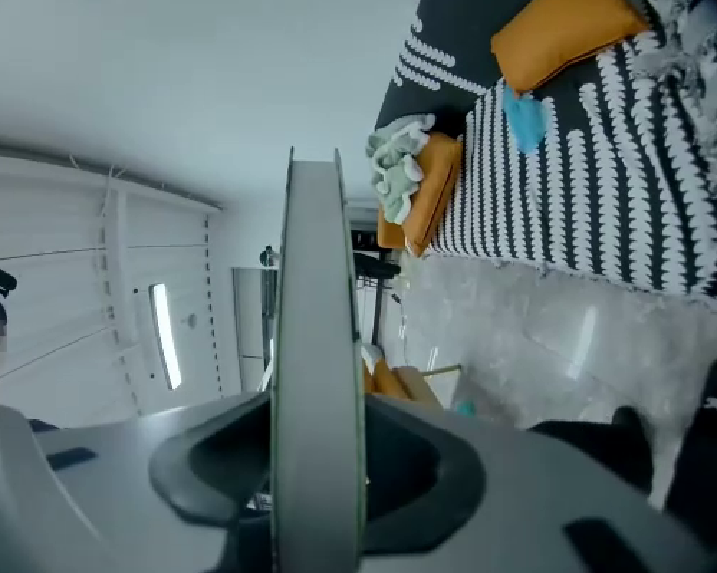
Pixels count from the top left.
Input: what is distance between the surface at (x=247, y=165) and the surface at (x=474, y=295)
A rough figure will do.
Output: 2.0 m
Input: which one is more distant the surface at (x=474, y=295) or the surface at (x=247, y=165)
Output: the surface at (x=247, y=165)
Input: If I'm looking through this camera, how far away is the surface at (x=178, y=158)? A rough figure will do.
Output: 1.2 m
Input: Is the surface at (x=505, y=253) out past 1 m from the camera?
Output: no
Input: Measured from the camera, is the surface at (x=348, y=125) farther than the surface at (x=144, y=198)?
Output: no
Input: How far away does the surface at (x=134, y=306) sit from the point where this was shot? A rough figure will do.
Output: 1.5 m
Input: What's the 3D distance the surface at (x=505, y=253) to the surface at (x=134, y=306)? A rough figure will do.
Output: 2.9 m
